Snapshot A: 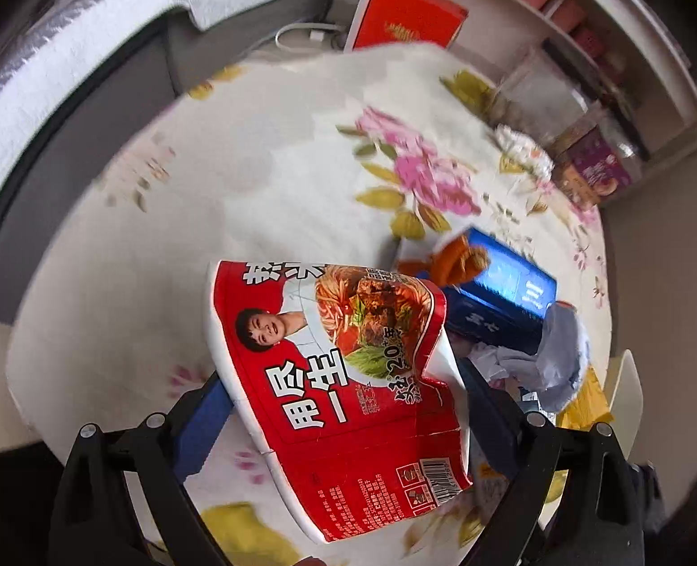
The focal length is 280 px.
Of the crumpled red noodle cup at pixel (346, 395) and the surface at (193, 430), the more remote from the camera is the crumpled red noodle cup at pixel (346, 395).
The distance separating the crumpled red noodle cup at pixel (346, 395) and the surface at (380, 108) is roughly 288 millimeters.
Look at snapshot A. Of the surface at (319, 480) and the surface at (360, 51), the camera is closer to the surface at (319, 480).
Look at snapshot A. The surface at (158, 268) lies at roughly 163 millimeters from the camera.
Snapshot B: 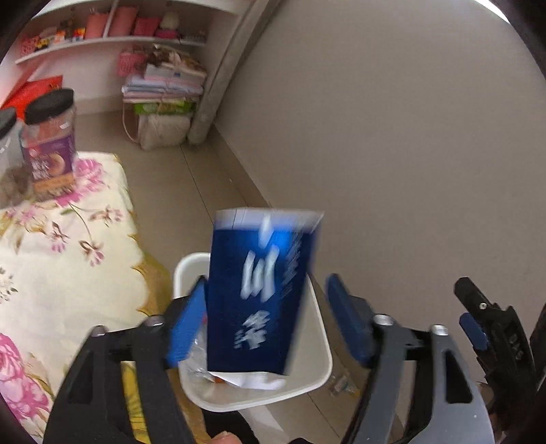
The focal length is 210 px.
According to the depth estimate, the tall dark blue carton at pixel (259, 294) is 111 millimeters from the camera.
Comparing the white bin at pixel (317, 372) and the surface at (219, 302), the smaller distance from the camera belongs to the surface at (219, 302).
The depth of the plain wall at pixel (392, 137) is 377 millimeters.
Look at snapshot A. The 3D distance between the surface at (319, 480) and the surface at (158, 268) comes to 169 millimeters.
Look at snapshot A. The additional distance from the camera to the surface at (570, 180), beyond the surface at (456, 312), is 87 millimeters.
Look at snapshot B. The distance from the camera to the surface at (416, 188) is 361 millimeters.
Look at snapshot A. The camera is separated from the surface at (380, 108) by 259 millimeters.
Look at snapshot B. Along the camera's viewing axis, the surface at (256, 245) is 110 millimeters out.
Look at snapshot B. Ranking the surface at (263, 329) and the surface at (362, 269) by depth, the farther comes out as the surface at (362, 269).
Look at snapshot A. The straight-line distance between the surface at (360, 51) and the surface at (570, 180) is 352 millimeters.
